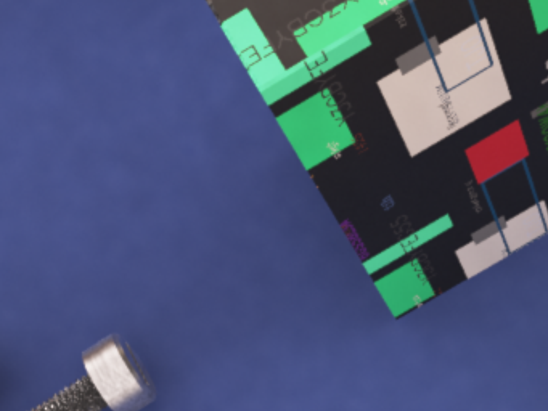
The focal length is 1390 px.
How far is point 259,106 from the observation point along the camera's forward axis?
1.460ft

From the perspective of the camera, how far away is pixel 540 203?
380mm

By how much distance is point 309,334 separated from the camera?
0.403 meters

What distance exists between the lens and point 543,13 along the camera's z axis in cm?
31.4

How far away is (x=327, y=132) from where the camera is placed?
12.33 inches
